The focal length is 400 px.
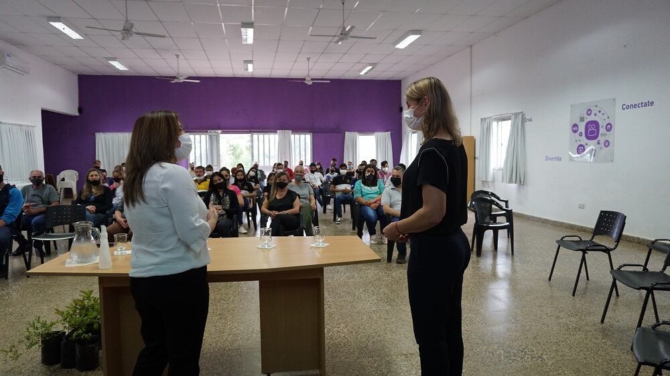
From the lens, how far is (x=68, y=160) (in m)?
13.4

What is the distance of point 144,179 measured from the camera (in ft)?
5.26

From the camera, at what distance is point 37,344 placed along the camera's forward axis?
9.18 ft

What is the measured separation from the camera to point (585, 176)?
6.93m

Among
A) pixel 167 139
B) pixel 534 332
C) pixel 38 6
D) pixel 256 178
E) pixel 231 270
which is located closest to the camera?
pixel 167 139

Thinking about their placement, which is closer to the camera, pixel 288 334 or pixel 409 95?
pixel 409 95

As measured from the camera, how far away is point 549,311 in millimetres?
3498

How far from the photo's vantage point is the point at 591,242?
3912 mm

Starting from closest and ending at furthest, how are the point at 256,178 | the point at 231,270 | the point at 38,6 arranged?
the point at 231,270 < the point at 38,6 < the point at 256,178

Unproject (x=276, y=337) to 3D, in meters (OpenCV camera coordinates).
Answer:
(-0.36, 0.92, 2.49)

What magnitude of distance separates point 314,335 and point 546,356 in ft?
5.17

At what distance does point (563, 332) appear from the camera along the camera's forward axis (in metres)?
3.08

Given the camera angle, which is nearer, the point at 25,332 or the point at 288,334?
the point at 288,334

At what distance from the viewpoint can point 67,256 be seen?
2518 millimetres

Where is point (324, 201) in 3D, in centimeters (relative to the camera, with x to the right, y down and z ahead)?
(-25, 31, 955)

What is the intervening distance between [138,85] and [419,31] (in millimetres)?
9624

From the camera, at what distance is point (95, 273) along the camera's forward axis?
216cm

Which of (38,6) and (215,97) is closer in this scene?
(38,6)

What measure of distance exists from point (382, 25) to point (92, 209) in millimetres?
6415

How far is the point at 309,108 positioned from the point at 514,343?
12459mm

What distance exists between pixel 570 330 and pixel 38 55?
12960 mm

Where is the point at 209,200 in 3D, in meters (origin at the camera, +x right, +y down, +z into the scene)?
(-1.75, 0.17, 5.64)

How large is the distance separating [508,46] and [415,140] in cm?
511
